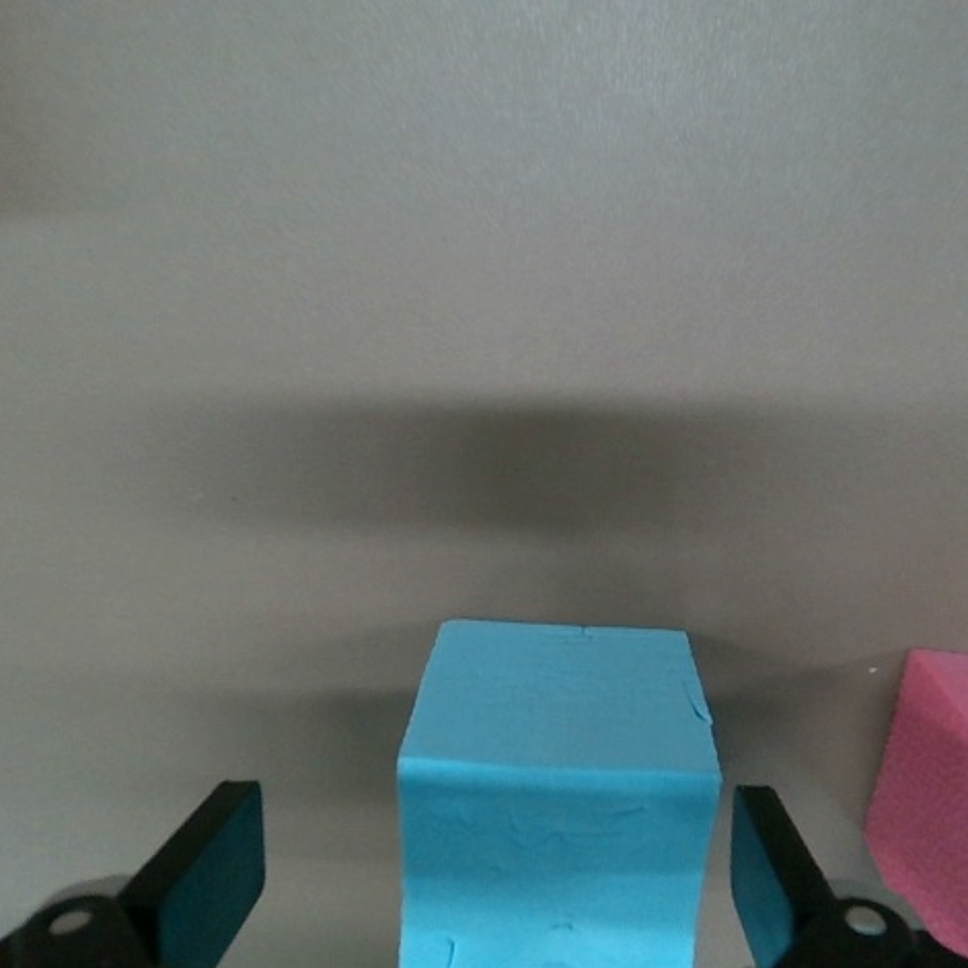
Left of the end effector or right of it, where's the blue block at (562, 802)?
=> right
